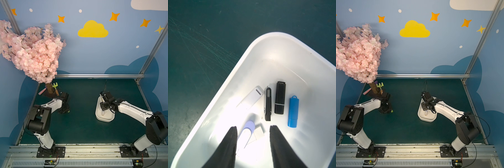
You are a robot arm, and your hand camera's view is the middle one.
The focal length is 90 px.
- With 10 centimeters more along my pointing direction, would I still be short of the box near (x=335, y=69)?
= no
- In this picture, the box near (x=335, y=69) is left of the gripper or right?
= right
